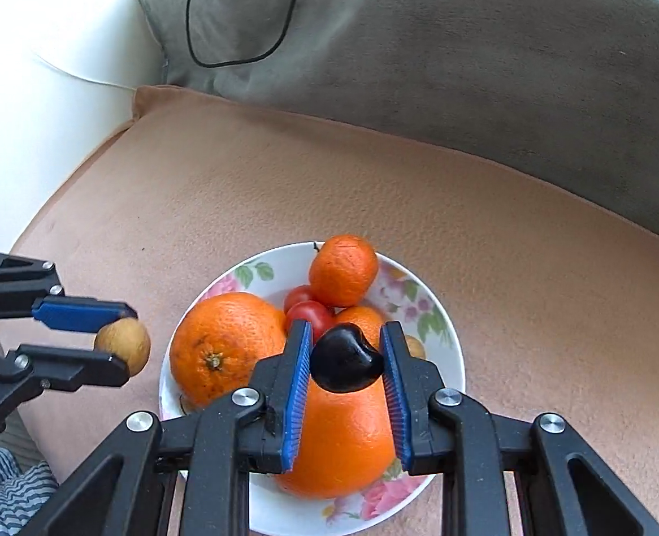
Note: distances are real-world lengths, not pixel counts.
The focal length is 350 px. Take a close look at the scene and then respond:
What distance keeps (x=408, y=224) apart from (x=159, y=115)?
1.393ft

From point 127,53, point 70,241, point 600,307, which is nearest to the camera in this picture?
point 600,307

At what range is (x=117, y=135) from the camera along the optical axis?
1.494 feet

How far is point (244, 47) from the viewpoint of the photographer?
30.3 centimetres

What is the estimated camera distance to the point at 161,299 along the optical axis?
0.27 meters

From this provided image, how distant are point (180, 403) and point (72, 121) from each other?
1.525ft

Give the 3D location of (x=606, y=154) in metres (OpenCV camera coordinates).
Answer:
(0.188, -0.073, 0.171)

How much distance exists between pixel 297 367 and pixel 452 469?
0.164 ft

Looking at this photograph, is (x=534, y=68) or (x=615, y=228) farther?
(x=615, y=228)

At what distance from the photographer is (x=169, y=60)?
0.43 metres

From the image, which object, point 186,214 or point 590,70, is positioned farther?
point 186,214

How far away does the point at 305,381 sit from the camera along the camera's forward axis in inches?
4.04

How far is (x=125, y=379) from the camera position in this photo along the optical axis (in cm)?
12.2

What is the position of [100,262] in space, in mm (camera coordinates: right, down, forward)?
(-240, -1, 309)

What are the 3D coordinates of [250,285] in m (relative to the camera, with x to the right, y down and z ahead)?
(-0.053, 0.012, 0.231)

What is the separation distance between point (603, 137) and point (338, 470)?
0.24 metres

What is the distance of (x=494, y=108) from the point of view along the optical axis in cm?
20.2

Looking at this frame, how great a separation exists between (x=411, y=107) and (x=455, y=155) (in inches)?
2.23

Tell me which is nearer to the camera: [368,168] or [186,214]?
[368,168]

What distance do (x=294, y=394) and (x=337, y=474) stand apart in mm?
70

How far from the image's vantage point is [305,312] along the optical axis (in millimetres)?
180

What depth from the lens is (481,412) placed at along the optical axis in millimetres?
73

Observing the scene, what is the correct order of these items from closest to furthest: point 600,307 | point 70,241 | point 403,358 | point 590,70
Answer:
1. point 403,358
2. point 590,70
3. point 600,307
4. point 70,241
